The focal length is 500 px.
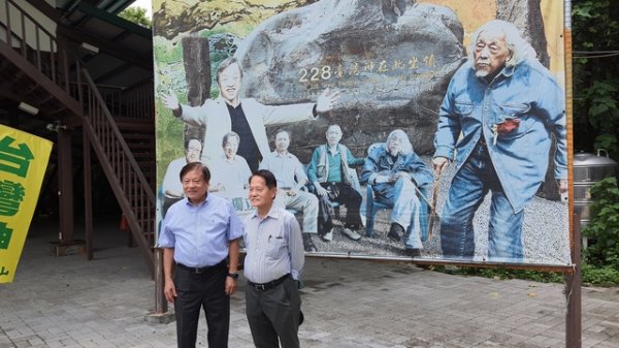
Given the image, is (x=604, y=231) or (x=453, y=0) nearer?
(x=453, y=0)

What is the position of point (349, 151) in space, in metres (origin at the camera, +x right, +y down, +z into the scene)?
(0.34, -0.20, 4.31)

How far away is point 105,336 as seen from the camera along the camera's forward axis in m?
4.70

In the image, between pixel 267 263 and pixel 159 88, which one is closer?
pixel 267 263

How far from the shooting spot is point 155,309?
17.9ft

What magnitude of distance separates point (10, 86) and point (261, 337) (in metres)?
7.56

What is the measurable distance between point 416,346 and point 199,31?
3.60m

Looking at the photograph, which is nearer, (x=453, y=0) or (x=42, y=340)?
(x=453, y=0)

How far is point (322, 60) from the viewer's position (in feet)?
14.6

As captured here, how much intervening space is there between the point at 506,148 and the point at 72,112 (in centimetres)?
734

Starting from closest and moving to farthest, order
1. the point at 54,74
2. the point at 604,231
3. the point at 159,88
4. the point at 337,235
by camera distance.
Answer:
the point at 337,235, the point at 159,88, the point at 604,231, the point at 54,74

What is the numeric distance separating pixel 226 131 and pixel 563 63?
299cm

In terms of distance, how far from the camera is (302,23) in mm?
4512

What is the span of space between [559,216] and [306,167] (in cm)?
209

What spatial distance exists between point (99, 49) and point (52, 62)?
67.1 inches

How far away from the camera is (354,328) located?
4801 millimetres

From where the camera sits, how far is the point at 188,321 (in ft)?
10.9

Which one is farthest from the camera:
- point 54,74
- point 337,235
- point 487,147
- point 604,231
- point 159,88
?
point 54,74

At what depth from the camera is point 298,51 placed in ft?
14.9

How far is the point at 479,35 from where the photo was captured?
3.71 metres

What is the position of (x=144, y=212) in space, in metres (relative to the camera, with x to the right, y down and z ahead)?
(-2.59, 0.60, 7.87)

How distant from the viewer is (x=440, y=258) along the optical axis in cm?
385

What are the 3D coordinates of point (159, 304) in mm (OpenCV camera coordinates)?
(-1556, 1348, 5188)
